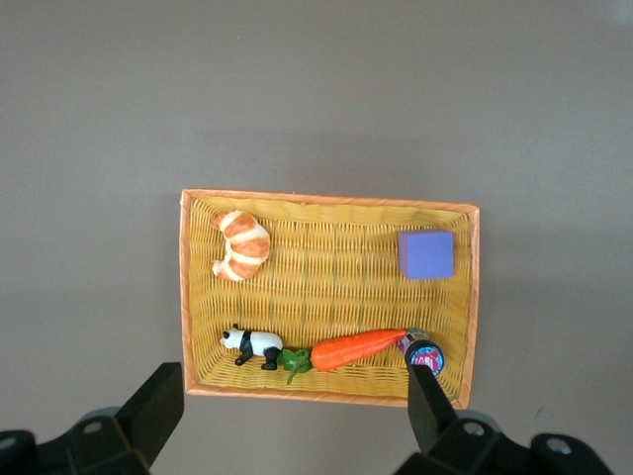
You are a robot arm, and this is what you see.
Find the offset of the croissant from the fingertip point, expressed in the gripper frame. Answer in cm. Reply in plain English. 8.7 cm to the left, 2.3 cm up and 35.6 cm forward to reach the croissant.
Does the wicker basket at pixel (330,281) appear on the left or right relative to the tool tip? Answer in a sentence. Pretty sure it's right.
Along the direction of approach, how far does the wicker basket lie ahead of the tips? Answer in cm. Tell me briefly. Roughly 40.6 cm.
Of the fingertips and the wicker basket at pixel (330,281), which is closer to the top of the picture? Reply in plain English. The wicker basket at pixel (330,281) is closer to the top edge than the fingertips.
